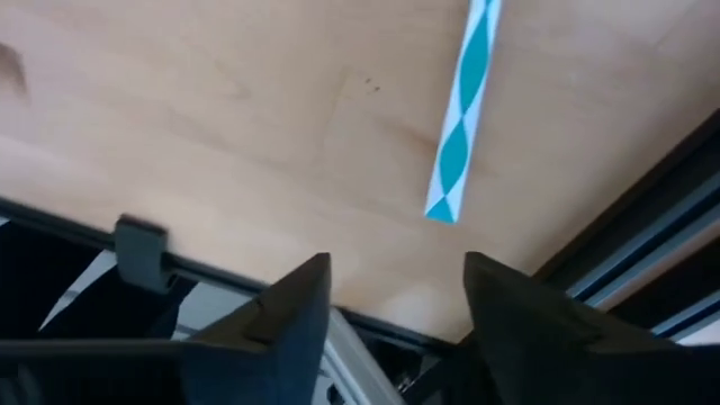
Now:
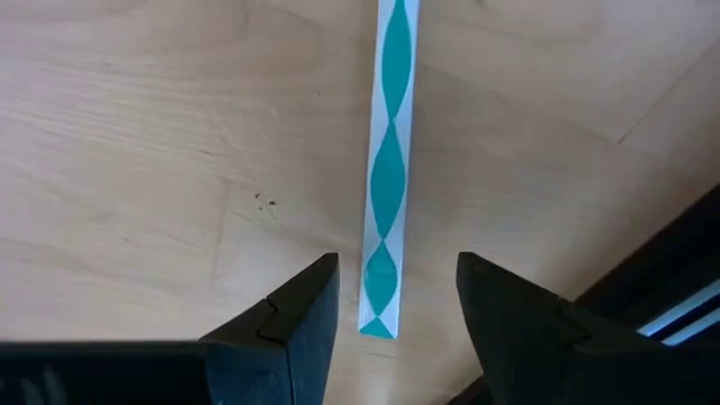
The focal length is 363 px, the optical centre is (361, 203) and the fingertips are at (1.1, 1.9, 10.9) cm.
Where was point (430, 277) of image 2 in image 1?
[491, 173]
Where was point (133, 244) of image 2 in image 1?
[260, 121]
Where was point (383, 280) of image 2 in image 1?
[455, 157]
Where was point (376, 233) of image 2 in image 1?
[458, 111]
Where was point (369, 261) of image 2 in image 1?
[447, 140]
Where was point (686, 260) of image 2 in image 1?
[692, 161]
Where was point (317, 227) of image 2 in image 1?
[406, 117]
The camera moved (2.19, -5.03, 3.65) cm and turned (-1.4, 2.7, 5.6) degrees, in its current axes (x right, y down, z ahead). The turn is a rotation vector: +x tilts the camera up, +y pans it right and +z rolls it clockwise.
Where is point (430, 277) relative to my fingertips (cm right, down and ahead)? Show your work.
Same point in image 1: (491, 173)
Lens distortion: small
Without the rotation = (491, 173) rotated by (1.4, -2.7, -5.6) degrees = (468, 153)
Shift in y = 153 - 277 = -124 px
Pixels from centre = 153 - 203 = -50 px
Depth = (focal length * move down - pixels from centre * move ahead) / shift = (363 * (-5.03) - (-50) * 3.65) / (-124) = (-1825.89 - (-182.5)) / (-124) = -1643.39 / (-124) = 13.3 cm
Right of the camera = (x - centre x) * depth / focal length = (430 - 361) * 13.3 / 363 = 2.5 cm
Down from the camera = (y - centre y) * depth / focal length = (277 - 203) * 13.3 / 363 = 2.7 cm
Offset = (right, down, depth) - fingertips = (2.5, 2.7, 13.3) - (1.1, 1.9, 10.9) = (1.4, 0.8, 2.4) cm
Would the fingertips close on that exact spot? no
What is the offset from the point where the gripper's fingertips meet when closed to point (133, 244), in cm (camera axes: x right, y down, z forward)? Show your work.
Same point in image 1: (260, 121)
Lens distortion: small
Without the rotation = (260, 121) rotated by (1.4, -2.7, -5.6) degrees = (233, 122)
Shift in y = 122 - 244 = -122 px
Pixels from centre = 122 - 203 = -81 px
Depth = (focal length * move down - pixels from centre * move ahead) / shift = (363 * (-5.03) - (-81) * 3.65) / (-122) = (-1825.89 - (-295.65)) / (-122) = -1530.24 / (-122) = 12.5 cm
Right of the camera = (x - centre x) * depth / focal length = (133 - 361) * 12.5 / 363 = -7.9 cm
Down from the camera = (y - centre y) * depth / focal length = (244 - 203) * 12.5 / 363 = 1.4 cm
Offset = (right, down, depth) - fingertips = (-7.9, 1.4, 12.5) - (1.1, 1.9, 10.9) = (-9.0, -0.5, 1.6) cm
Would the fingertips close on that exact spot? no
